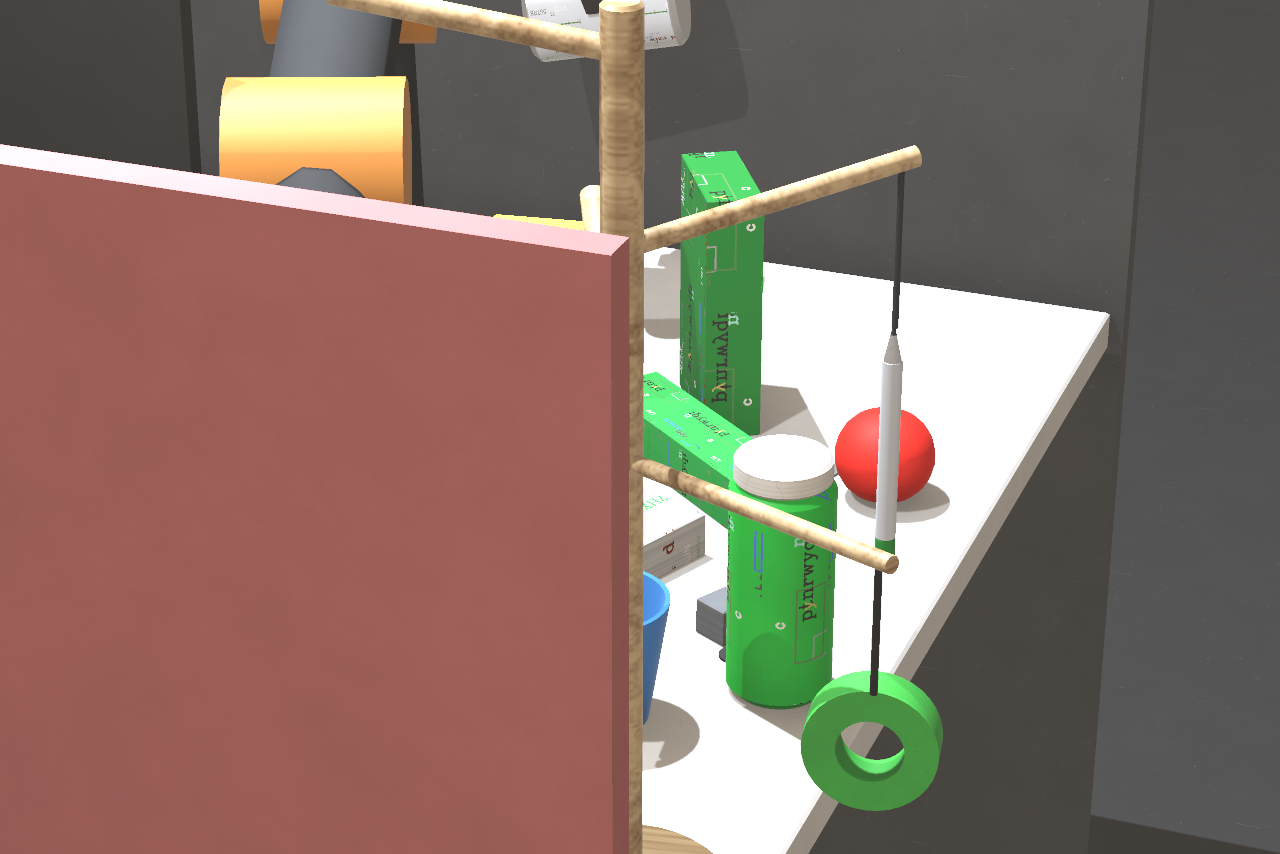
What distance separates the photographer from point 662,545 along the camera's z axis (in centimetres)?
189.9

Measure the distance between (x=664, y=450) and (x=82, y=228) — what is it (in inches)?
30.40

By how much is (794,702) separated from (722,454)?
0.261 meters

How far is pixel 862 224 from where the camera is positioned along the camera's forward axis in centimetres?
232.2

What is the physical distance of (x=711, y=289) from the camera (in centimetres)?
203.4

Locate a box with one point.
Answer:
(721, 293)

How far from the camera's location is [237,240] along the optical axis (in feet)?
4.142

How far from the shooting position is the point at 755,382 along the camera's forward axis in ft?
6.790

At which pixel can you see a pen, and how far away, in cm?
(889, 446), 154.0 cm

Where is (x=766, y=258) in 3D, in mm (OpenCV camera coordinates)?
(97, -129, 2363)

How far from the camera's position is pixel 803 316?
2.266m

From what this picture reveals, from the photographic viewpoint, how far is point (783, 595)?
172.7 centimetres

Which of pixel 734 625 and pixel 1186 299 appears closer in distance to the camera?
pixel 734 625

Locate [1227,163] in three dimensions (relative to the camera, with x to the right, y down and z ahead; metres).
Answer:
(0.810, -0.363, 4.243)

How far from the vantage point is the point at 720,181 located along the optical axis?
203.8 cm

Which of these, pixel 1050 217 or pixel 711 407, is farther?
pixel 1050 217

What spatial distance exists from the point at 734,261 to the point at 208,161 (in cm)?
64.6

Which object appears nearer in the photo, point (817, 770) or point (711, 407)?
point (817, 770)

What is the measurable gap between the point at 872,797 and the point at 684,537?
513 millimetres
